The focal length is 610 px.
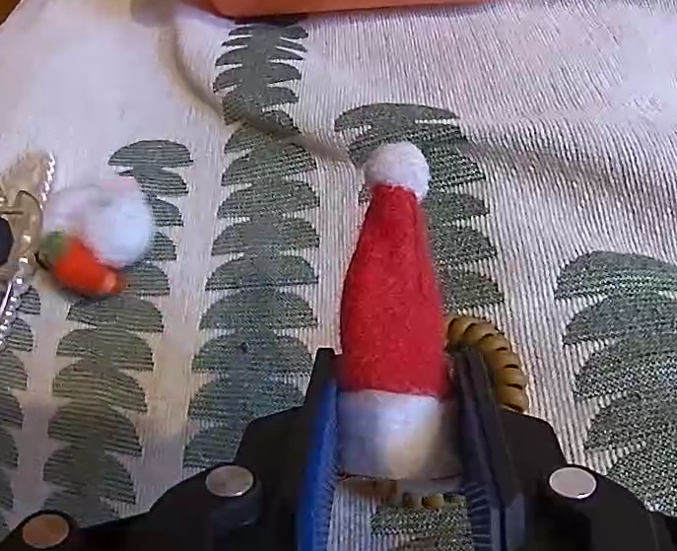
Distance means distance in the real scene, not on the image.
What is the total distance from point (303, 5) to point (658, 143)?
0.18m

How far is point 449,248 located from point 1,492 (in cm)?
19.3

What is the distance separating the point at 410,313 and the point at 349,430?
0.98 inches

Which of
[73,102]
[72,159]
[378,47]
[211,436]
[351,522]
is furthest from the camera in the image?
[73,102]

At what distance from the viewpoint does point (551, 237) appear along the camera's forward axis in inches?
7.13

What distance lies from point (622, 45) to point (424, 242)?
0.16 metres

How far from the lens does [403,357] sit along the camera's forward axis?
11.2 cm

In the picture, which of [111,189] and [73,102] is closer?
[111,189]

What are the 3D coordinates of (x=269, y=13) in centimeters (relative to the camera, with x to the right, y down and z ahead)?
(-3.8, -13.6, 29.7)

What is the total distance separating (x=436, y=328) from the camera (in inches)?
4.58

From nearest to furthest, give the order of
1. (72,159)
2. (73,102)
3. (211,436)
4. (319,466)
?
(319,466) < (211,436) < (72,159) < (73,102)

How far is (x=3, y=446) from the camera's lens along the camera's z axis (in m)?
0.21

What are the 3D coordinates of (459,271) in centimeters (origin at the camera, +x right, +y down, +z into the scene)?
(3.8, -0.1, 18.7)

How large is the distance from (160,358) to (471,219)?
120 millimetres

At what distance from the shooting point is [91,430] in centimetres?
20.4

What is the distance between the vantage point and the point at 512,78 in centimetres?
22.0

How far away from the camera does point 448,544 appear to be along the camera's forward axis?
0.487 ft

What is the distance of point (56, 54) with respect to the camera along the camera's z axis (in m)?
0.33

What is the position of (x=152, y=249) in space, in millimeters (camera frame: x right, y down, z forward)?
(-77, -10, 244)

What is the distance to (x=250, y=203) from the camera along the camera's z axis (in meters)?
0.24

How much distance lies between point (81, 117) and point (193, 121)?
0.07 metres

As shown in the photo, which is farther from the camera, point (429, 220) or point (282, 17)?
point (282, 17)
